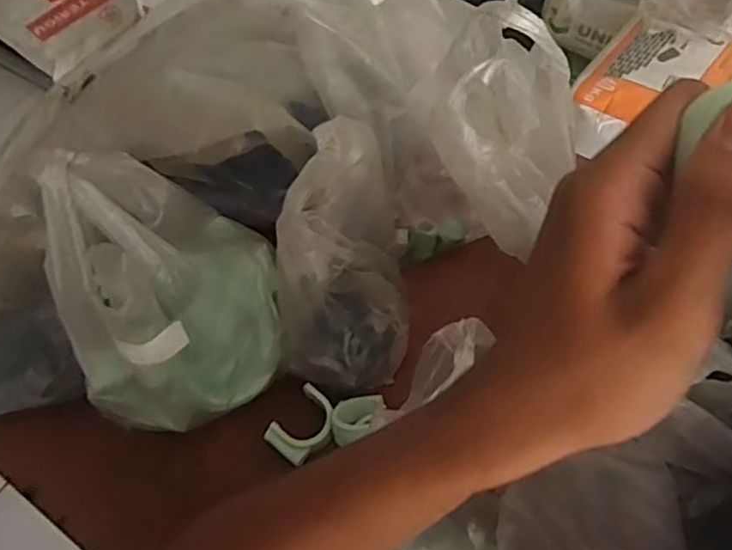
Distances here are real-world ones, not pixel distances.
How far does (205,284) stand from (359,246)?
0.354ft

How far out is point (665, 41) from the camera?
95.5cm

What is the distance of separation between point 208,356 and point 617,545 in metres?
0.275

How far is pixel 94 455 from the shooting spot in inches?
18.29

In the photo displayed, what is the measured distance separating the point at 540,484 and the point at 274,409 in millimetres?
201

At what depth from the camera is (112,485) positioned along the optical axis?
18.28 inches

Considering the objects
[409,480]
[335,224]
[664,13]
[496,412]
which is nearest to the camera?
[496,412]

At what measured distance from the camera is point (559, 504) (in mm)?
351

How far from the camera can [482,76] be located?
353 millimetres

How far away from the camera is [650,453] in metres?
0.363

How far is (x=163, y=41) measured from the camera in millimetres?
492

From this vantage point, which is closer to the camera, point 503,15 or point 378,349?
point 503,15

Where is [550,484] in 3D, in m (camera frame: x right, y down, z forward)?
(0.102, 0.114, 0.351)

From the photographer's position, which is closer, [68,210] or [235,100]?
[68,210]

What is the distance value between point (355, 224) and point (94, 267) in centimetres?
15.8

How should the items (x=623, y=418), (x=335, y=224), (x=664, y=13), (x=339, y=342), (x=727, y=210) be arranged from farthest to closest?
(x=664, y=13), (x=339, y=342), (x=335, y=224), (x=623, y=418), (x=727, y=210)

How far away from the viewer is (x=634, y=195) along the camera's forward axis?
7.15 inches

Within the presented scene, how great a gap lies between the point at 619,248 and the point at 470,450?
0.288 feet

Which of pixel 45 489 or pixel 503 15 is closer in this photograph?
pixel 503 15

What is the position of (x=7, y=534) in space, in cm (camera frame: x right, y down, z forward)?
(-63.1, 45.5, 117.2)

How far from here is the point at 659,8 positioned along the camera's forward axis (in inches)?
37.70

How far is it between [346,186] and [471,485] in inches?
7.91

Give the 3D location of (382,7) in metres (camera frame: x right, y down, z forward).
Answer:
(0.014, -0.217, 0.507)
